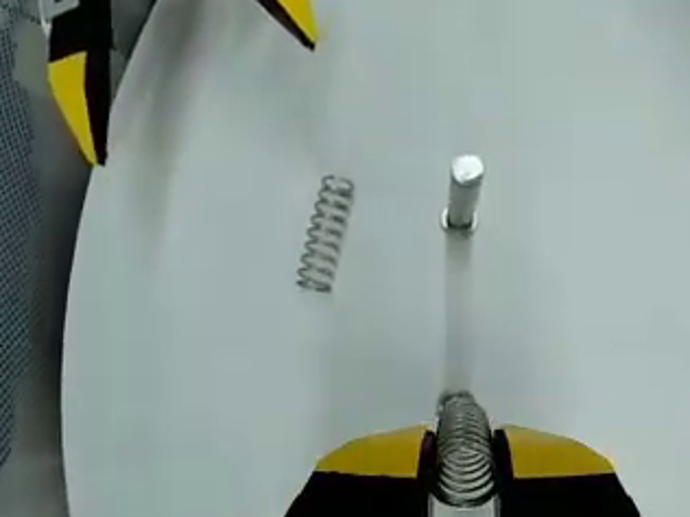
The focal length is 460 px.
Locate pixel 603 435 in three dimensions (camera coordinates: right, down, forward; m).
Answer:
(0.110, 0.081, 0.171)

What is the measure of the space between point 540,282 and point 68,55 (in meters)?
0.228

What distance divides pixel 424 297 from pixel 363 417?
0.060 meters

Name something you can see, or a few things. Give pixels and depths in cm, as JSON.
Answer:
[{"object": "bare pin", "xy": [461, 195], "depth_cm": 16.3}]

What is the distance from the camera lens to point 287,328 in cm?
21.0

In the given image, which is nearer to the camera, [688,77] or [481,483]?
[481,483]

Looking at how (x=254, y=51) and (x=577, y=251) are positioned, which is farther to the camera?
(x=254, y=51)

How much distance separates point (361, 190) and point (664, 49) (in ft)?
0.665

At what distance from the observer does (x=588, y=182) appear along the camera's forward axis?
19.9cm

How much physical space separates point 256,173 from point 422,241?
0.091m

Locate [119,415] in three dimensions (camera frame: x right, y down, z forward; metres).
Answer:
(-0.123, 0.082, 0.216)

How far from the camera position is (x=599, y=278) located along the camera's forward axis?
18.8cm

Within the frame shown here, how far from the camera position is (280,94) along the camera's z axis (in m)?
0.241

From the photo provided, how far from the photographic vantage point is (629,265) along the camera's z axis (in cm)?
18.7

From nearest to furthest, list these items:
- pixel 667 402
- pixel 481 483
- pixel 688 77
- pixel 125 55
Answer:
pixel 481 483, pixel 667 402, pixel 688 77, pixel 125 55

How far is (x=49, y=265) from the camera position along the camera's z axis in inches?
10.13

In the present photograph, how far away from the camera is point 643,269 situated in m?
0.185

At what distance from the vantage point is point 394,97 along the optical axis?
229mm
